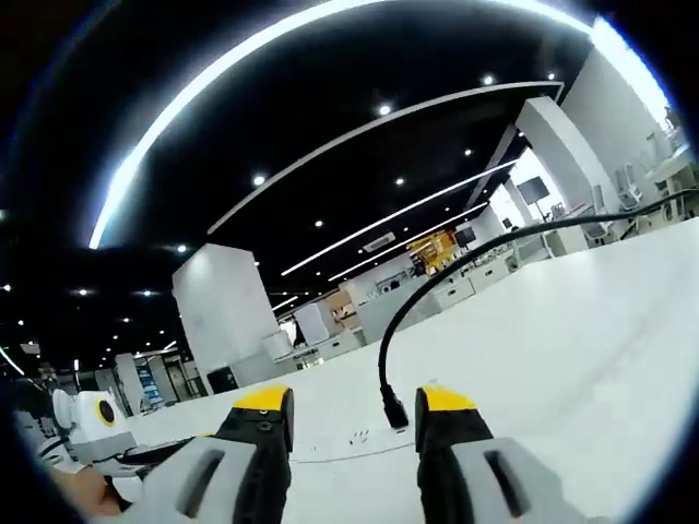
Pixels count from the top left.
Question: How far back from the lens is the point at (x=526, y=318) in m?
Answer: 0.26 m

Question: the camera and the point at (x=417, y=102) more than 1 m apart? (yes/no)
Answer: Yes

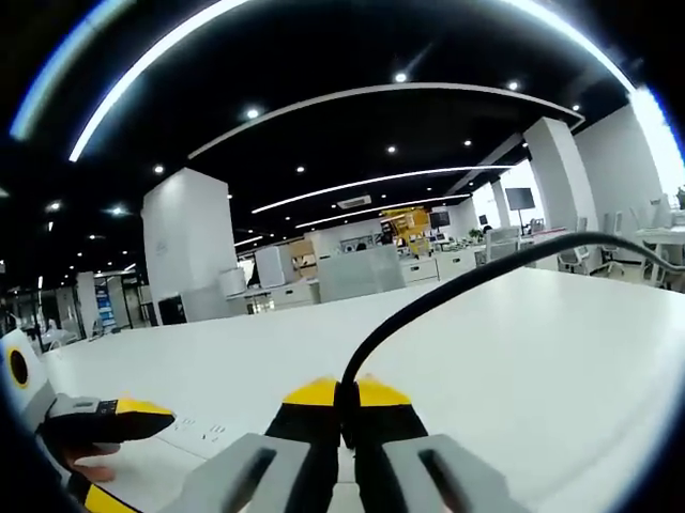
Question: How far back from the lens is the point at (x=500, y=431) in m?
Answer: 0.09 m

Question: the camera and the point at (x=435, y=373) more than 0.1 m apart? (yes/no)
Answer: Yes

